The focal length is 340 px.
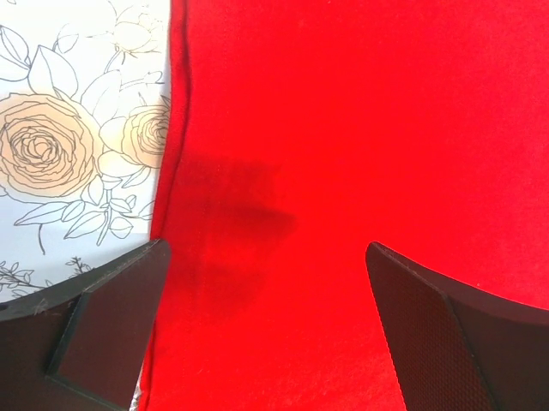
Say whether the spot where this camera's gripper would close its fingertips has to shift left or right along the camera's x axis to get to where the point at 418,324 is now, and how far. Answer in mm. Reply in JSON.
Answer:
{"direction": "right", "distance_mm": 45}

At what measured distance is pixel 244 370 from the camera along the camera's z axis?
0.19 m

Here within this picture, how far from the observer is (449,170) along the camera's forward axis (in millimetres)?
218

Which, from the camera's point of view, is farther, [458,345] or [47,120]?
[47,120]

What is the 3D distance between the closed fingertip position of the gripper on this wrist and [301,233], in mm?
40

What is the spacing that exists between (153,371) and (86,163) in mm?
109

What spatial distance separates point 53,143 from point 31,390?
0.09 m

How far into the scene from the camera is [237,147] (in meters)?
0.15

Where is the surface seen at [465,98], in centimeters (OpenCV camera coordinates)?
(12.2, -6.9, 20.6)

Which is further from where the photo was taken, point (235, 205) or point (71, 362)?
point (235, 205)

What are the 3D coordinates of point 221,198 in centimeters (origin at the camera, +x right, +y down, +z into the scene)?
(-2.2, -0.5, 15.9)

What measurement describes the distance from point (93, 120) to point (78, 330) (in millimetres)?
82

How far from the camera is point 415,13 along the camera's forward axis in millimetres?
174

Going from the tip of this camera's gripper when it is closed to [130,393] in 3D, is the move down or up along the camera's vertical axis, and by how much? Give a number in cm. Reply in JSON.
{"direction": "down", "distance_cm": 4.4}

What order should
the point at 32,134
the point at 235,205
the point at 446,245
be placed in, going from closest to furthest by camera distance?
1. the point at 32,134
2. the point at 235,205
3. the point at 446,245

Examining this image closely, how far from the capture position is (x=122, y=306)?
0.342ft

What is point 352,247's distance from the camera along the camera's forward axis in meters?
0.20

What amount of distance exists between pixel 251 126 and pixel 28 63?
8.6 centimetres

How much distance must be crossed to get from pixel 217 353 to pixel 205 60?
0.484ft

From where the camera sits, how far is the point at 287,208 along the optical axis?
0.576 feet

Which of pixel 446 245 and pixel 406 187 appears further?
pixel 446 245

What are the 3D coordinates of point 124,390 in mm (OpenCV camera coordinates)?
(-46, 59, 107)

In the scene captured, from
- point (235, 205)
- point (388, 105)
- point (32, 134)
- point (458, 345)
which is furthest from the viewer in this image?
point (388, 105)

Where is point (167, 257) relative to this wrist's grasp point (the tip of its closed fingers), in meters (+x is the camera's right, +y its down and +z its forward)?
(-0.043, 0.004, 0.001)

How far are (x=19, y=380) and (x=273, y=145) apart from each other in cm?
12.7

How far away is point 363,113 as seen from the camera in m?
0.18

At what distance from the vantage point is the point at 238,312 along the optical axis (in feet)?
0.59
